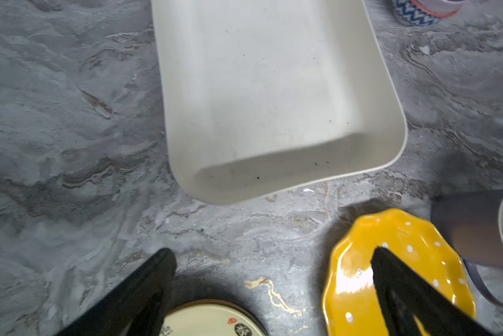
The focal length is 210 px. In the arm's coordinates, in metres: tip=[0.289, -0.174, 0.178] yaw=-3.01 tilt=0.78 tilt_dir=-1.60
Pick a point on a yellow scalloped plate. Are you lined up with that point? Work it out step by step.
Yellow scalloped plate: pixel (394, 229)
Where the gripper would land if lowered straight down: (251, 232)
Gap right in the picture ≈ 0.184 m
Gap up in the picture ≈ 0.001 m
Picture right, in the arm's axes = (cos(yaw), sin(yaw)) = (cos(-3.01), sin(-3.01)) = (-0.991, -0.131)
Picture up, in the arm's axes = (-sin(yaw), cos(yaw)) = (0.131, -0.991)
Move = gap right · picture right + gap up · picture up = 0.184 · (-0.991, -0.131) + 0.001 · (0.131, -0.991) = (-0.182, -0.025) m
Target = tip + move = (0.289, -0.174) + (-0.182, -0.025) = (0.107, -0.199) m
Distance to move = √((-0.182)² + (-0.025)²) = 0.184 m
Lined up (within 0.02 m)? 0.184 ≥ 0.02, so no
